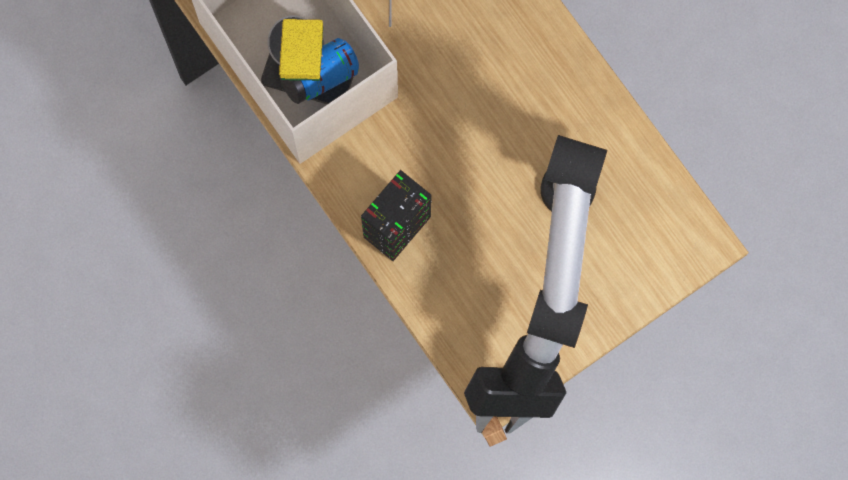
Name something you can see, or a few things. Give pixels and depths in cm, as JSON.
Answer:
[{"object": "jar", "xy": [331, 75], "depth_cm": 348.0}, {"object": "box", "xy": [396, 215], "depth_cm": 340.2}]

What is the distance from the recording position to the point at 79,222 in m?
4.51

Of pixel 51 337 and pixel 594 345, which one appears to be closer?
pixel 594 345

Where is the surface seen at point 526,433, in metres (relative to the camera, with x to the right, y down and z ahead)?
(0.210, 0.397, 4.423)

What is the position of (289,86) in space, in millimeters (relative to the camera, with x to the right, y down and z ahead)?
(-217, -248, 3483)

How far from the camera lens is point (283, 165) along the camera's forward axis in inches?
178.42

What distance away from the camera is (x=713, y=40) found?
15.052 feet

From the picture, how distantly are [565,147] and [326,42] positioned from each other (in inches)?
26.88

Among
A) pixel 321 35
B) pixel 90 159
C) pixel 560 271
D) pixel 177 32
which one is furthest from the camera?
pixel 90 159

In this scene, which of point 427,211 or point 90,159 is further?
point 90,159

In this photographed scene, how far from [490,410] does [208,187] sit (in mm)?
1401

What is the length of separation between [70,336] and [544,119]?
1320 millimetres

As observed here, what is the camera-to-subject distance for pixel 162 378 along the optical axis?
4443 mm

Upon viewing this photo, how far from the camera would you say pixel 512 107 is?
362.0cm

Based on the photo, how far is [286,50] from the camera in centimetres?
345.0

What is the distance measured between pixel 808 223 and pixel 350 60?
1.40 m

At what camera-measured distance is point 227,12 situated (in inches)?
143.64

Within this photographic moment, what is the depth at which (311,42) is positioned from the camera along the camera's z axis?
3454 mm
